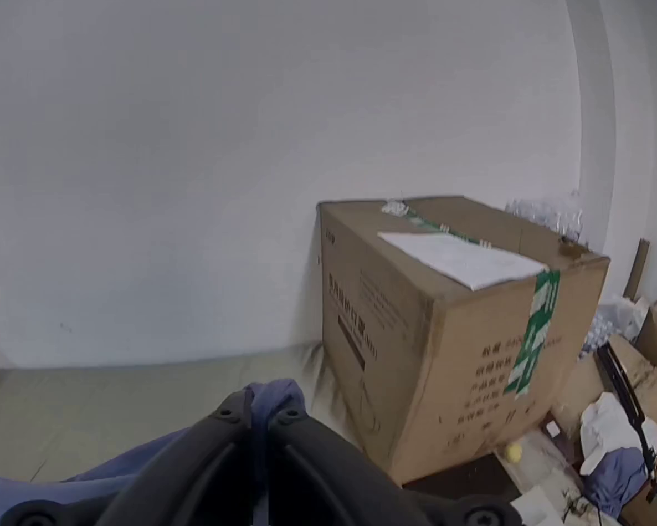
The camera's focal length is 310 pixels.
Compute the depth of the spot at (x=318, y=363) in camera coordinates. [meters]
1.020 meters
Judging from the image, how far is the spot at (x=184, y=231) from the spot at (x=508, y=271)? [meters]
0.828 meters
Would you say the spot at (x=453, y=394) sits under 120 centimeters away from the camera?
yes
